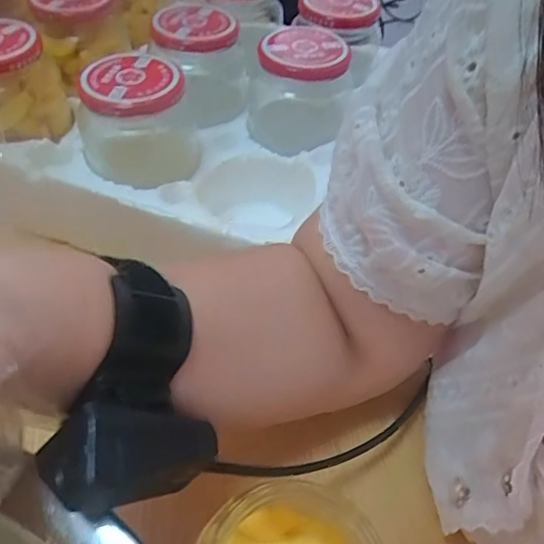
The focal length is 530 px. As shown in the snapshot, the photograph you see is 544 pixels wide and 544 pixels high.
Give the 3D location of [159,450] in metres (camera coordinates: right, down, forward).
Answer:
(-0.045, 0.072, 0.213)

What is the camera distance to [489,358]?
0.266 meters

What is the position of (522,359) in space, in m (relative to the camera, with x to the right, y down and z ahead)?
(0.115, 0.040, 0.244)

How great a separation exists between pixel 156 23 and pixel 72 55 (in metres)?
0.096

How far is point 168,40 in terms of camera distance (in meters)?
0.408

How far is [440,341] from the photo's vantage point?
0.314 m

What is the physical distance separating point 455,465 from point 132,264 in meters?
0.204

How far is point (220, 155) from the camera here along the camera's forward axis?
424 millimetres

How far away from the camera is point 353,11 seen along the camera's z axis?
452 mm

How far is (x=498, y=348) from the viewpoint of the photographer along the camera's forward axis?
0.260 m

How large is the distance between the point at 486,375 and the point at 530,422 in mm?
39

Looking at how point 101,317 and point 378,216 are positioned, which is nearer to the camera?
point 101,317

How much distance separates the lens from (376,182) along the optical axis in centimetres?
25.2

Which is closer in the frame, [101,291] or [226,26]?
[101,291]

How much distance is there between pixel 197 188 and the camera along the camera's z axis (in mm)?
397

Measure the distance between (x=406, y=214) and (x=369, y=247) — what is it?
0.083 feet

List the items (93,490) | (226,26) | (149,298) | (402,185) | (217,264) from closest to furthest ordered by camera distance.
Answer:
(93,490)
(149,298)
(402,185)
(217,264)
(226,26)

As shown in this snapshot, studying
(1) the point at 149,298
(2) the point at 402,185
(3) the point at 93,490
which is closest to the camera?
(3) the point at 93,490

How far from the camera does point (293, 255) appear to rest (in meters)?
0.305

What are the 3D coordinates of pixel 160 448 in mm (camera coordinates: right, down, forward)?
(-45, 72, 214)

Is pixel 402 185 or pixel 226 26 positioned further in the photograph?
pixel 226 26

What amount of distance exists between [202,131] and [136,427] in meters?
0.292
